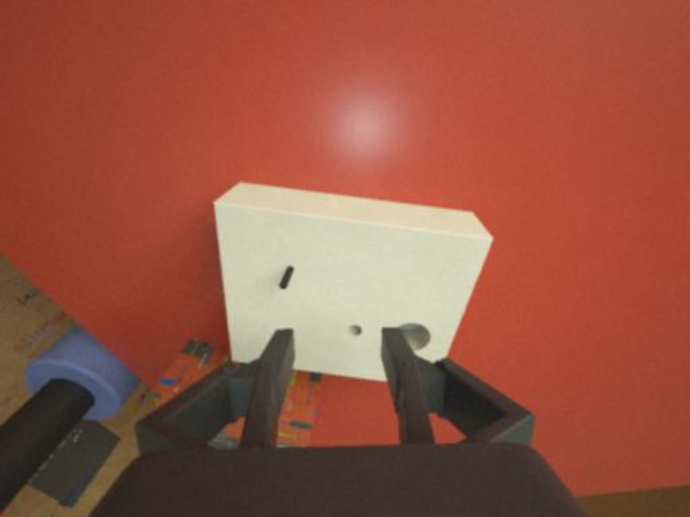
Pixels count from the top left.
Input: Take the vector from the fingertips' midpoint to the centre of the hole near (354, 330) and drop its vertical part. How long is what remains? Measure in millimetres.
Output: Approx. 27 millimetres
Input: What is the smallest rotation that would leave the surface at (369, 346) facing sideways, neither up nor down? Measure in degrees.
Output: Approx. 90°
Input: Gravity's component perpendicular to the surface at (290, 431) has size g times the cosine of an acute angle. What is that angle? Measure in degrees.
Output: Approx. 0°
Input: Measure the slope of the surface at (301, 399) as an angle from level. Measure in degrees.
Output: Approx. 90°
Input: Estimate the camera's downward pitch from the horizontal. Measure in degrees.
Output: Approx. 60°
